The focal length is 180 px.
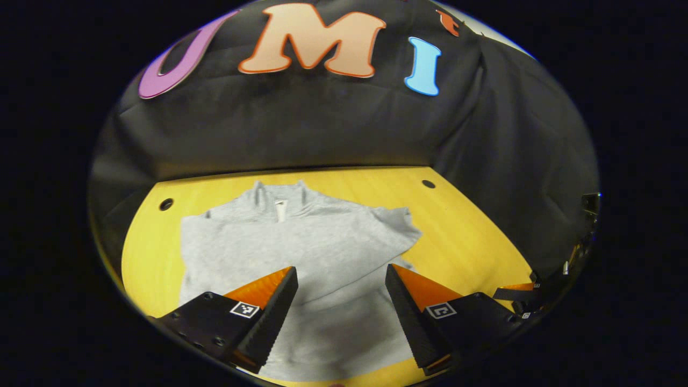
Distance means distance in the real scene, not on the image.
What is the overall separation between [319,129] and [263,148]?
0.514 ft

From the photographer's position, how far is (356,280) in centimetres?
23.4

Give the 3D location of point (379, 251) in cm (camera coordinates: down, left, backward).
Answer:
(10.7, -6.2, -28.3)

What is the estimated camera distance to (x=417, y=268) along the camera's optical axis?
0.884ft

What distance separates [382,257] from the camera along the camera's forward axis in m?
0.273

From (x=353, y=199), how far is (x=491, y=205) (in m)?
0.577

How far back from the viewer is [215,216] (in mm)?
288

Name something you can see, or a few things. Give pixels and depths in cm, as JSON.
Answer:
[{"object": "yellow wooden table", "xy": [473, 236], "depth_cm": 35.7}, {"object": "grey sweatshirt", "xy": [301, 252], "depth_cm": 27.1}]

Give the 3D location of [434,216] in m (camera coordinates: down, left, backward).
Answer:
(0.058, -0.238, -0.407)

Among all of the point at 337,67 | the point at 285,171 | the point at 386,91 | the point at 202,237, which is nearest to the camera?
the point at 202,237

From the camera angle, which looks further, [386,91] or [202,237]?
[386,91]

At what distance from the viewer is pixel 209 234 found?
9.85 inches

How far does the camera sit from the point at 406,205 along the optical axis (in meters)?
0.433

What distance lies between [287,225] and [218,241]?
144mm

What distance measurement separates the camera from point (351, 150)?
18.66 inches

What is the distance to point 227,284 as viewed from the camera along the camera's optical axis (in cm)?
18.8

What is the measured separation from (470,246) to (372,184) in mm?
341

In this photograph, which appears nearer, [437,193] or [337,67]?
[337,67]
